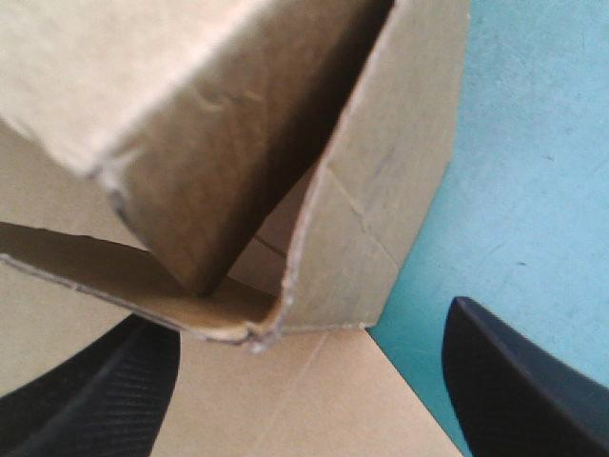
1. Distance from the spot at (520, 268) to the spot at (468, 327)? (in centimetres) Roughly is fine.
~15 cm
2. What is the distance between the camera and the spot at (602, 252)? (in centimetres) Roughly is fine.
I'd say 23 cm.
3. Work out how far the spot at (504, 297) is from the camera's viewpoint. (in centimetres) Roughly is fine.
Roughly 24 cm.
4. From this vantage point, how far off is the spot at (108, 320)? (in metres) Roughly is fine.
Roughly 0.28 m.
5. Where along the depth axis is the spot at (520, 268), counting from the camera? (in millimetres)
It's about 237 mm away.
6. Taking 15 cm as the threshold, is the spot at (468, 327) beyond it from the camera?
No.
